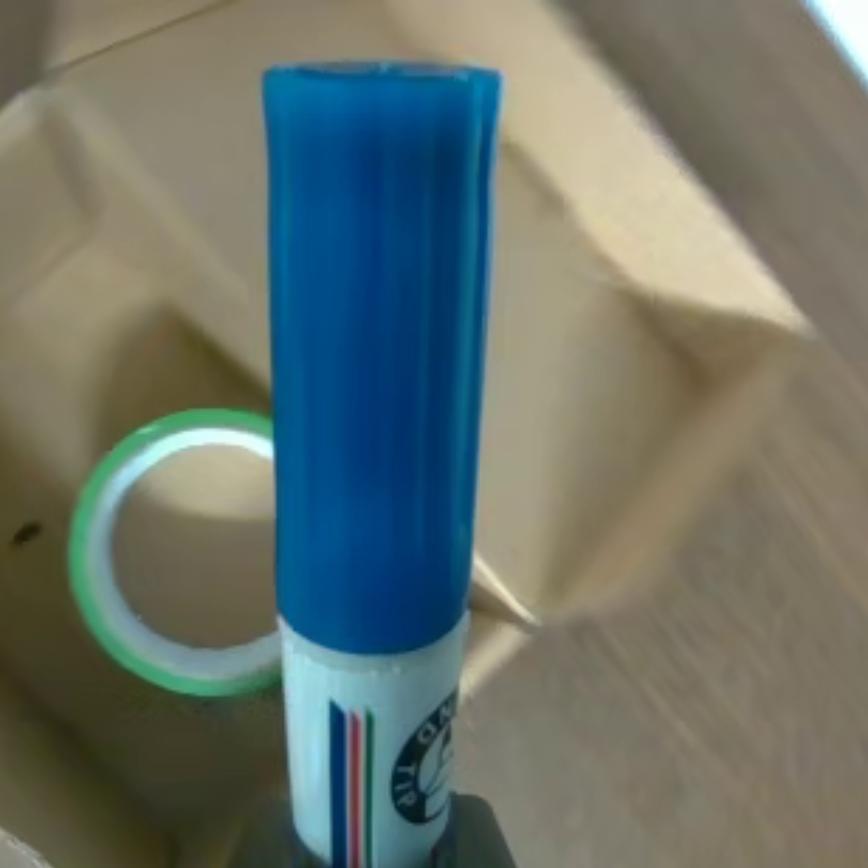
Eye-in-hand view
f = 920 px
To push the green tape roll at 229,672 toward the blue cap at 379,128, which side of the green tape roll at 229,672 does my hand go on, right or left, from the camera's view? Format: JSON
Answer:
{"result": "left"}
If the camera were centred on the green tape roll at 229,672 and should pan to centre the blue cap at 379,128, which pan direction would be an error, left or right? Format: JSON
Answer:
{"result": "left"}
